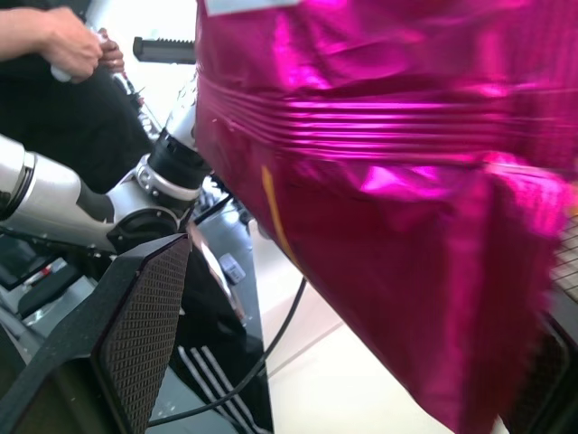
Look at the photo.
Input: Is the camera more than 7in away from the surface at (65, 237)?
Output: Yes.
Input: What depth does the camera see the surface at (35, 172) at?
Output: 10.6in.
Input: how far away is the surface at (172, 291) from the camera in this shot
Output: 3.4in.
